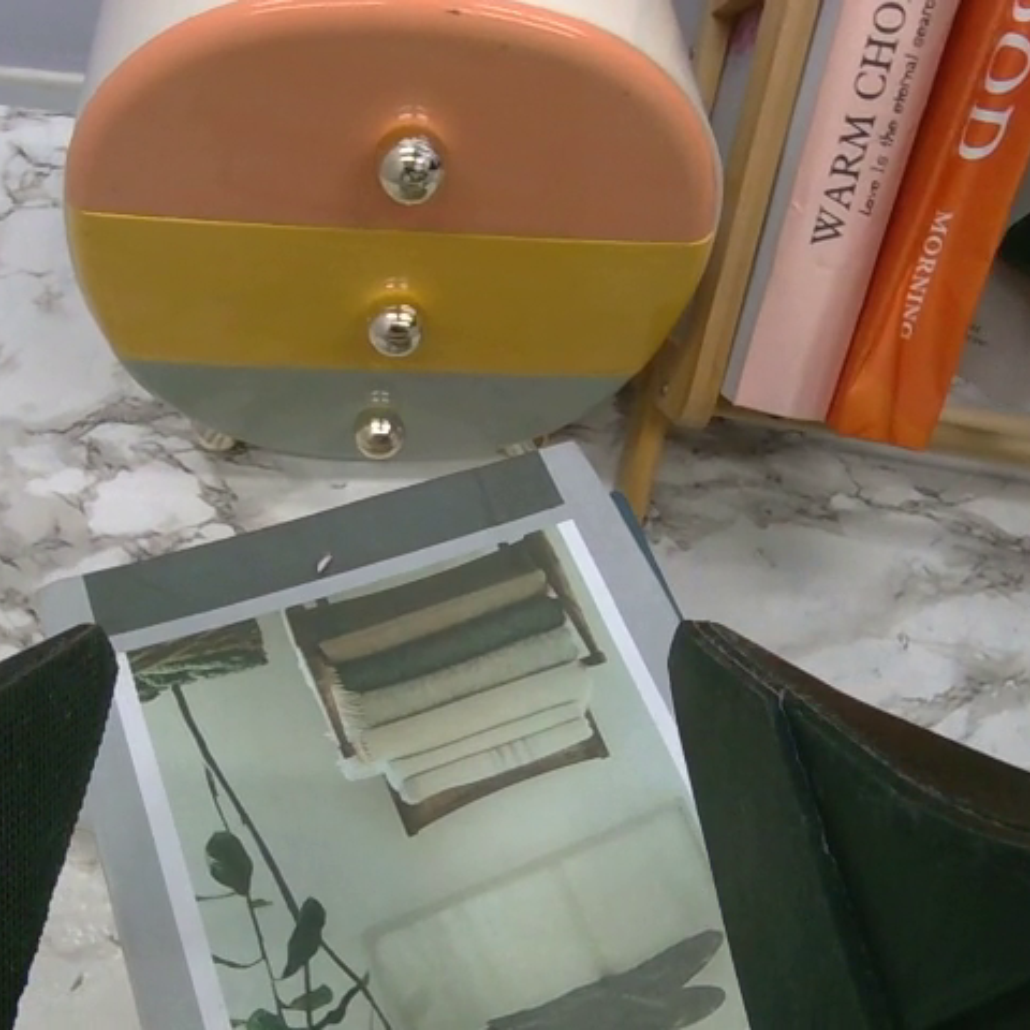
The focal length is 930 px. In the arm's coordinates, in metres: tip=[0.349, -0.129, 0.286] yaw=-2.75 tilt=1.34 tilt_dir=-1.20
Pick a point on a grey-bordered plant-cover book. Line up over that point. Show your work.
Grey-bordered plant-cover book: pixel (391, 820)
Spot straight below the gripper: (362, 760)
Gap right in the picture ≈ 0.007 m
Gap up in the picture ≈ -0.014 m
Picture right, in the arm's axes = (cos(yaw), sin(yaw)) = (cos(-2.75), sin(-2.75)) = (-0.924, -0.382)
Picture up, in the arm's axes = (-sin(yaw), cos(yaw)) = (0.382, -0.924)
Move = gap right × picture right + gap up × picture up = 0.007 × (-0.924, -0.382) + (-0.014) × (0.382, -0.924) = (-0.012, 0.010) m
Target = tip + move = (0.349, -0.129) + (-0.012, 0.010) = (0.337, -0.119) m
Length of the move = √((-0.012)² + 0.010²) = 0.016 m
Lined up before moving (within 0.02 m)? 0.016 < 0.02, so yes
